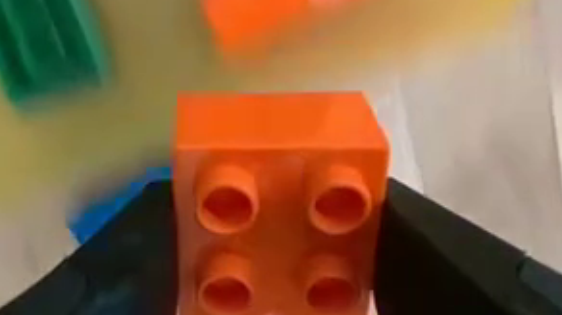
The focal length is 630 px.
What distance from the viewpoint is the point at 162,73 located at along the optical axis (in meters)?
0.207

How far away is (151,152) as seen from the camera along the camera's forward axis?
0.216m

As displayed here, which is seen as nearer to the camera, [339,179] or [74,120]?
[339,179]

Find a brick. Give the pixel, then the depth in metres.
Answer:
[280, 262], 0.098 metres

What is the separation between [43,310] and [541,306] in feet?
0.165

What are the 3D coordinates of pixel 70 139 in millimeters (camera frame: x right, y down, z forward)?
(-74, -6, 213)

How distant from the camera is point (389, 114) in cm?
21.6

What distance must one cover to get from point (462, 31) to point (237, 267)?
0.144 metres

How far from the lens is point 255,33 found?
17.3 centimetres

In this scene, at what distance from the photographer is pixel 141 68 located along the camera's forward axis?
0.206 m

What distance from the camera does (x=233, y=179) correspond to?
0.287 ft

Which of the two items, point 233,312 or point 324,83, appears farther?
point 324,83

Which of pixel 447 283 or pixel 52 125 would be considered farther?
pixel 52 125

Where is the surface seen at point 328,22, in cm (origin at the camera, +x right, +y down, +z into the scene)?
(1.5, -4.5, 20.6)

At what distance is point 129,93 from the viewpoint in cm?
20.9

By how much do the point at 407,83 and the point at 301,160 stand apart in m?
0.132

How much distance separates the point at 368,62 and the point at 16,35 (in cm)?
11.3

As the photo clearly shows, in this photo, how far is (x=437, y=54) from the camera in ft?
0.693
